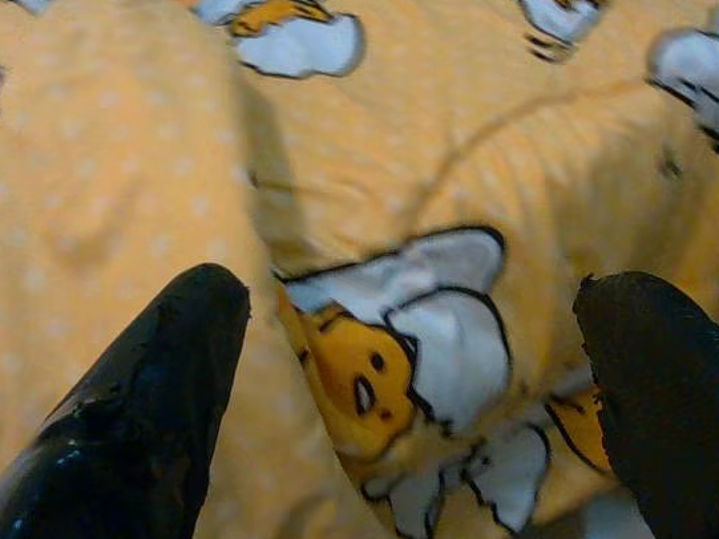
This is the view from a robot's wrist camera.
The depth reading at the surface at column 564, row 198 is 34.0 cm.
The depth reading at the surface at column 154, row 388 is 6.7 cm.
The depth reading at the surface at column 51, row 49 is 30.9 cm.
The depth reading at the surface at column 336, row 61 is 42.5 cm.
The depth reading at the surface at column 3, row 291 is 26.3 cm.
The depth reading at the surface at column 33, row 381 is 25.3 cm.
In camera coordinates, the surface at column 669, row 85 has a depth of 39.1 cm.
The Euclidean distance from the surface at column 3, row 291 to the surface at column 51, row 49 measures 14.5 cm.
